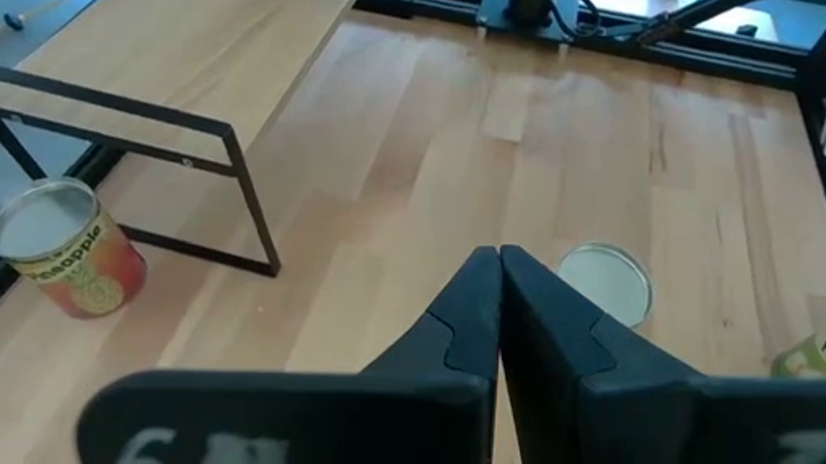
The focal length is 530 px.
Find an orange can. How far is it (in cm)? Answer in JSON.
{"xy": [51, 230], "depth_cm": 35.8}
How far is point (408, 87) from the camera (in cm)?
61.8
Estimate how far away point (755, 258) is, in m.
0.500
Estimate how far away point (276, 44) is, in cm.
42.2
